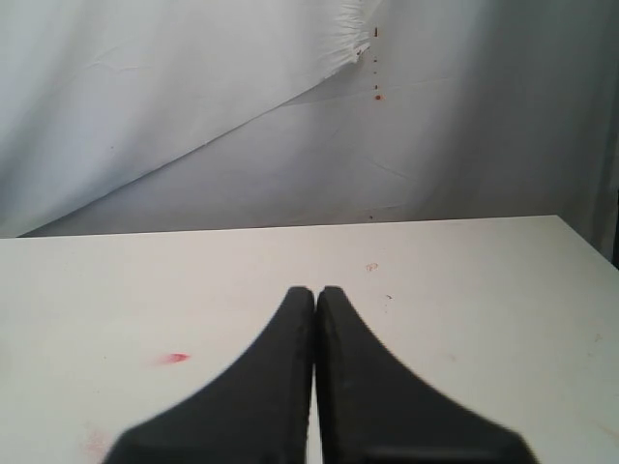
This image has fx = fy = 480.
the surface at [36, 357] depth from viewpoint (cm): 46.6
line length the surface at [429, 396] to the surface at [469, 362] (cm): 40.5
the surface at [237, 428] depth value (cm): 5.7
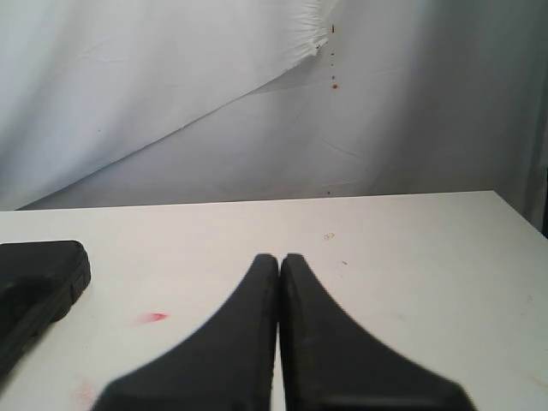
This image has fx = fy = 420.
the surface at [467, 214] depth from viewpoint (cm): 63.6
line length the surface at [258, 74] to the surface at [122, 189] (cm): 40.9
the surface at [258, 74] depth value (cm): 87.4
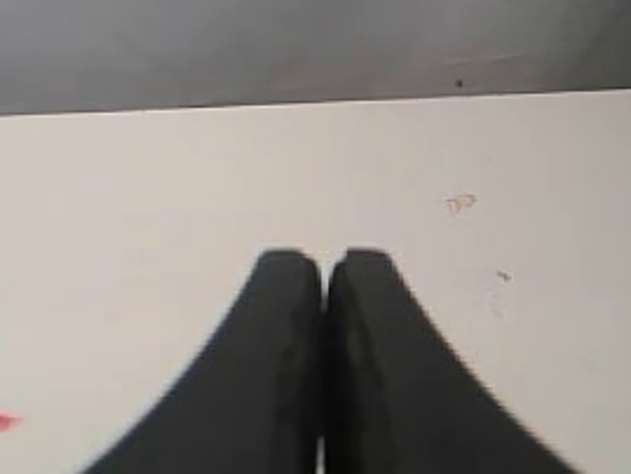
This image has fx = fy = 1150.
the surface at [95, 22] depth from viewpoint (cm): 94.7
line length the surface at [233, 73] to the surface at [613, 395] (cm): 57.3
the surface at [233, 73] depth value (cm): 97.5
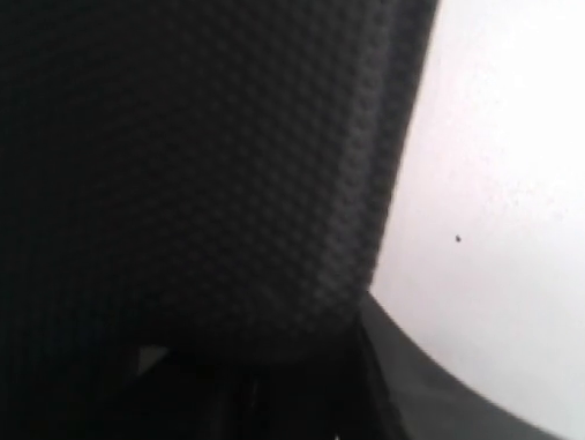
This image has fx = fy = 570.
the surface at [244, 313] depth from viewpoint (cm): 8.2
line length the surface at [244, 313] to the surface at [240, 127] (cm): 2.6
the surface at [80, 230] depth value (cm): 7.7
